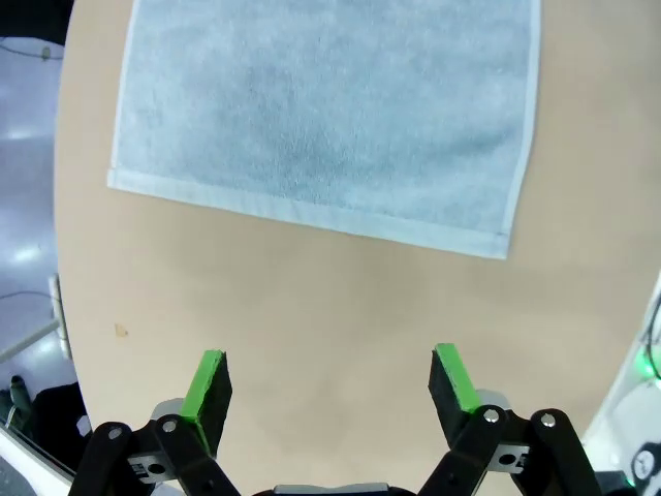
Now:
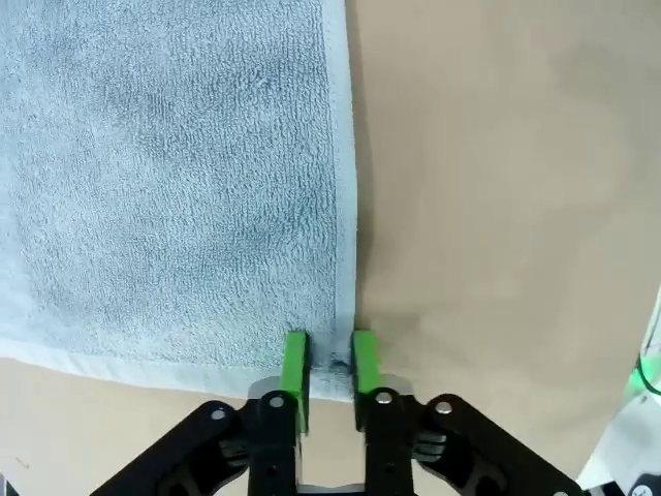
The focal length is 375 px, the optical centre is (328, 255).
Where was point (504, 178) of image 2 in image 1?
[596, 150]
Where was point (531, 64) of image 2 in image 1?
[615, 100]
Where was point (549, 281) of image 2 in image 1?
[611, 213]
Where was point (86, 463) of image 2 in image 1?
[228, 319]
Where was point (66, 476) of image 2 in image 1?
[184, 340]
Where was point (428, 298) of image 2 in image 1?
[552, 203]
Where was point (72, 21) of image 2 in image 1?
out of view
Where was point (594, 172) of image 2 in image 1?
[638, 160]
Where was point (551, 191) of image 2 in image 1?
[616, 164]
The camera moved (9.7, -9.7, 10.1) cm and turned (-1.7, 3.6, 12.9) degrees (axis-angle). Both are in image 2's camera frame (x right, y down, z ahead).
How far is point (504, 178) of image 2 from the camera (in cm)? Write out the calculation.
In image 1: (596, 150)
Lens distortion: too large to triangulate
Depth by eye ≈ 12.8 cm
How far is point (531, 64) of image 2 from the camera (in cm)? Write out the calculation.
In image 1: (615, 100)
Lens distortion: too large to triangulate
Depth by eye ≈ 11.2 cm
